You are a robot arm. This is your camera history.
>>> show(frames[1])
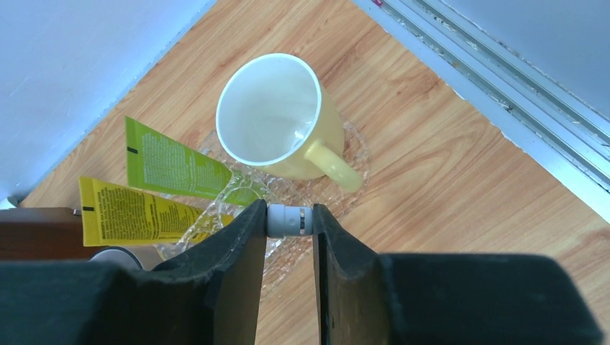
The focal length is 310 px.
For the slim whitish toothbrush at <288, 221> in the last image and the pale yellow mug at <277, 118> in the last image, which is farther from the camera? the pale yellow mug
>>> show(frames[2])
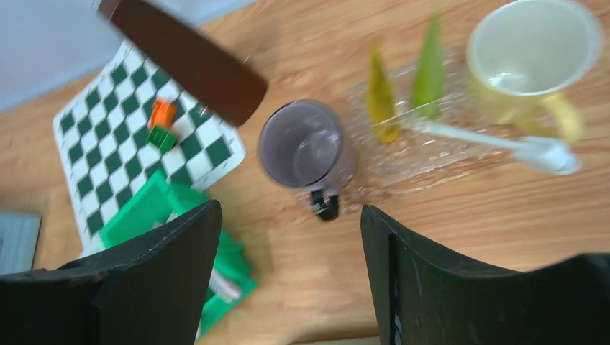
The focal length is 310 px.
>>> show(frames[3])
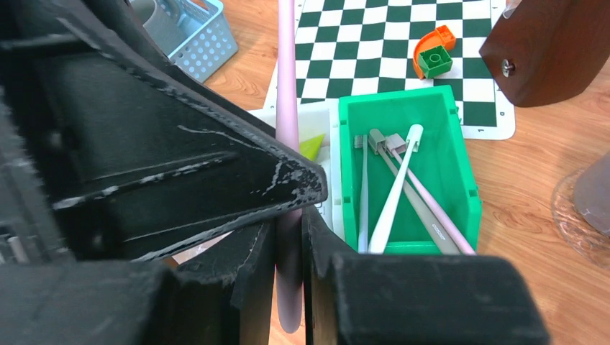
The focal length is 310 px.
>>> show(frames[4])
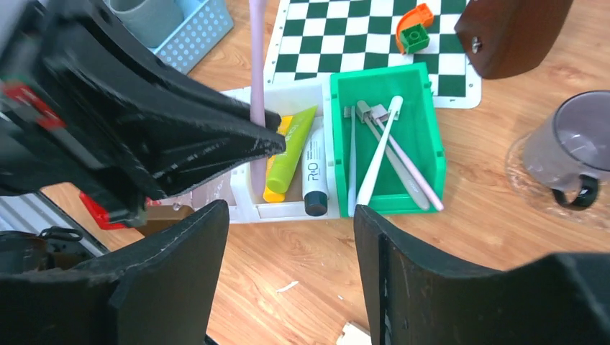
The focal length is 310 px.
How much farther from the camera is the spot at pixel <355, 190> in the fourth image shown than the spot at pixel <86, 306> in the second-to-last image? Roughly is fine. 34 cm
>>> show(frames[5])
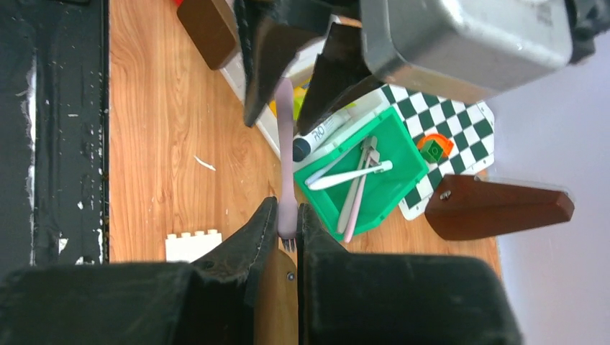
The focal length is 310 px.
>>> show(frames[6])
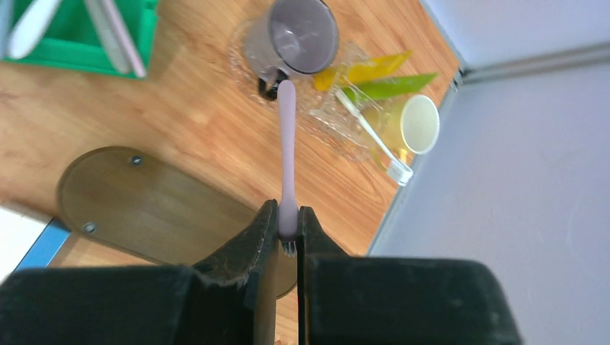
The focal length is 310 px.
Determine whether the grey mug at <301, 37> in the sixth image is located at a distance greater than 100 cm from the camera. no
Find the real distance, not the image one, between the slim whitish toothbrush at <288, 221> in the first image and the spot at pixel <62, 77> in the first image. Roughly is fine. 42 cm
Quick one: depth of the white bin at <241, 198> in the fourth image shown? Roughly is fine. 39 cm
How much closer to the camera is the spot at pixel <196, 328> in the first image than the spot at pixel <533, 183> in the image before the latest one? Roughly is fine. 56 cm
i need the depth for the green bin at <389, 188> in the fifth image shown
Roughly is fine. 48 cm
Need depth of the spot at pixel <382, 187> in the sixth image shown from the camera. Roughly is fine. 55 cm
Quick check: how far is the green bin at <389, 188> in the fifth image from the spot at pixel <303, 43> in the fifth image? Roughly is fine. 39 cm
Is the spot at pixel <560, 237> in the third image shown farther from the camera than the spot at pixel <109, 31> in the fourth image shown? yes
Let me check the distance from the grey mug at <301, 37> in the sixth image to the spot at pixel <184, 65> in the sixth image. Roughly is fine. 15 cm
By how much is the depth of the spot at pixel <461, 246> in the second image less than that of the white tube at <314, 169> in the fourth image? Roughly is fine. 7 cm
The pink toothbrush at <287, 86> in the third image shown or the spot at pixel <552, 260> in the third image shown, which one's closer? the pink toothbrush at <287, 86> in the third image shown
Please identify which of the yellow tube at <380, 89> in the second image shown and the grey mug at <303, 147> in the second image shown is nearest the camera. the yellow tube
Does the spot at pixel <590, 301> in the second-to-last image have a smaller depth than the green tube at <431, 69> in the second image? no
